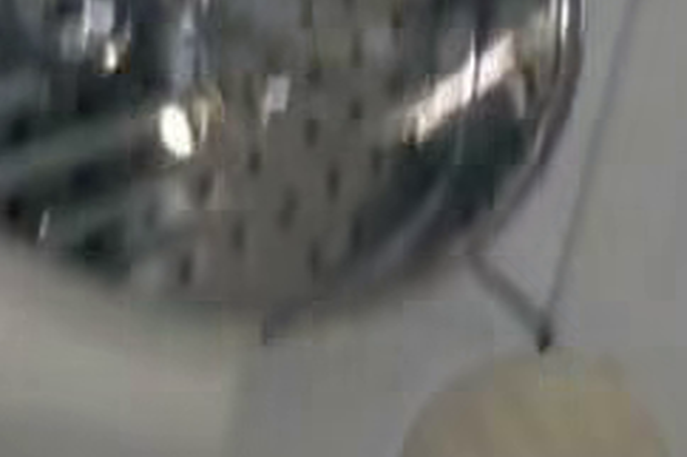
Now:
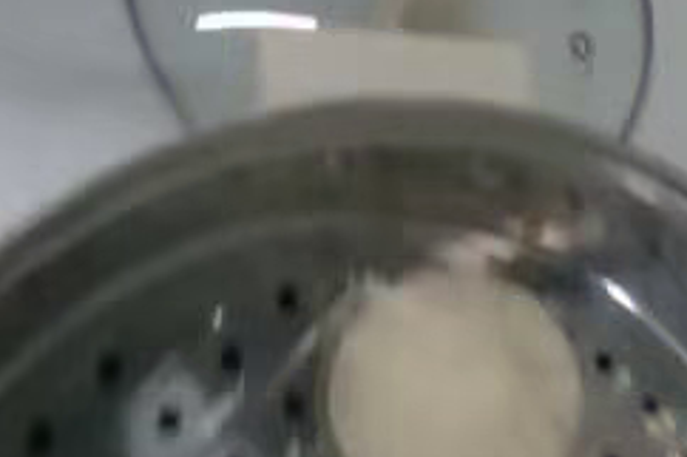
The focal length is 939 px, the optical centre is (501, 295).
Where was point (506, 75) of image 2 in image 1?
out of view
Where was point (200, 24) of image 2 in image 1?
out of view
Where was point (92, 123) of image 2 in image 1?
out of view
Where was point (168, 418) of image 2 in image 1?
out of view
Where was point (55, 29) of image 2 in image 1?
out of view
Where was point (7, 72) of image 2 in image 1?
out of view
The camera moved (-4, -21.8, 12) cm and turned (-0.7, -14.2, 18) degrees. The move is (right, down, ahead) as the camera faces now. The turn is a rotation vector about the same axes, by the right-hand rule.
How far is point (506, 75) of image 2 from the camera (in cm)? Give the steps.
In image 1: out of view, so can't triangulate
Estimated depth ≈ 27.4 cm
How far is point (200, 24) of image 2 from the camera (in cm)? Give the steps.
In image 1: out of view, so can't triangulate
Estimated depth ≈ 46.0 cm
